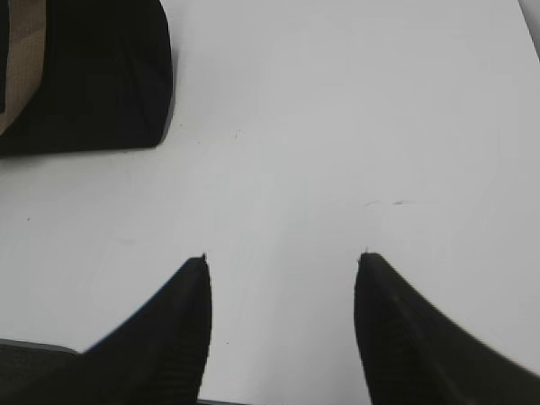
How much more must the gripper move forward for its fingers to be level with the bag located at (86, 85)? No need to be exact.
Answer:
about 277 millimetres
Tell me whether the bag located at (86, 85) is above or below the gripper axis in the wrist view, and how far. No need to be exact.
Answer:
8 millimetres up
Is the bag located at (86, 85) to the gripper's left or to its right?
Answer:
left
